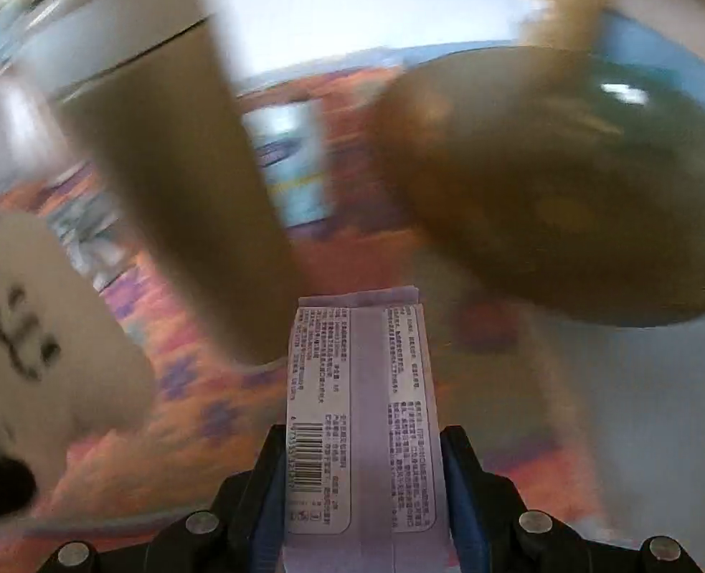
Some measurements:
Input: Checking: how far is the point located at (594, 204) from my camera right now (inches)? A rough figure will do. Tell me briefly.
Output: Maybe 11 in.
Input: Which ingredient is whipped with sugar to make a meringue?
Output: Egg whites
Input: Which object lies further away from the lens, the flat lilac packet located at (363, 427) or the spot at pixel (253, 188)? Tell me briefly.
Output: It would be the spot at pixel (253, 188).
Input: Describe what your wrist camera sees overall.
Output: A pale purple packet with printed labels and a barcode is between the dark gripper fingers at the bottom of the view. Behind it is a colourful orange and purple patterned surface, with a tan cylindrical object on the left and a large shiny brownish rounded object at the upper right. A light-coloured object with dark markings sits at the left edge.
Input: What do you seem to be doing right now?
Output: I seem to be gripping a pale purple packet to pick it up or move it.
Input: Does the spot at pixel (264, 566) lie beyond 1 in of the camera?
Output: yep
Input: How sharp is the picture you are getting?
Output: The packet in the gripper is fairly clear, but the background is blurry.
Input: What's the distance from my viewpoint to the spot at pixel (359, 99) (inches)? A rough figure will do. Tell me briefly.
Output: Roughly 16 in from the viewpoint.
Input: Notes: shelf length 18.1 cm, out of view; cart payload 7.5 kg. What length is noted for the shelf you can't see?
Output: The shelf's noted length is 18.1 cm.
